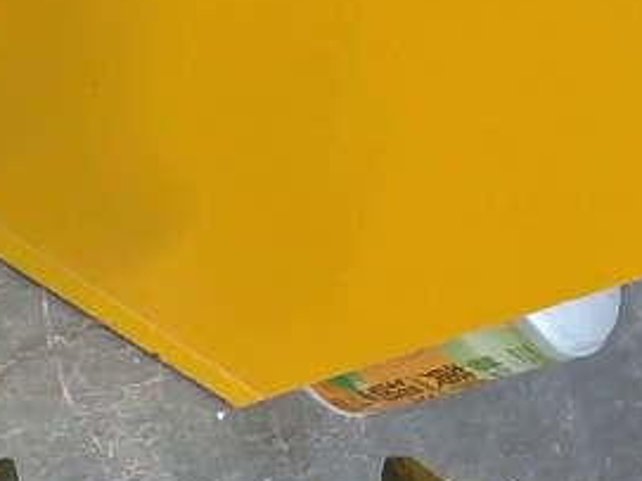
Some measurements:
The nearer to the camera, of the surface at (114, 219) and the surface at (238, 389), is the surface at (114, 219).
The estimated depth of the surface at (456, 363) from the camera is 0.283 metres.
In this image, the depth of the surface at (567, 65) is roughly 0.166 metres.
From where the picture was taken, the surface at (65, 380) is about 0.233 metres away.
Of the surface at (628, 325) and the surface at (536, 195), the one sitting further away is the surface at (628, 325).
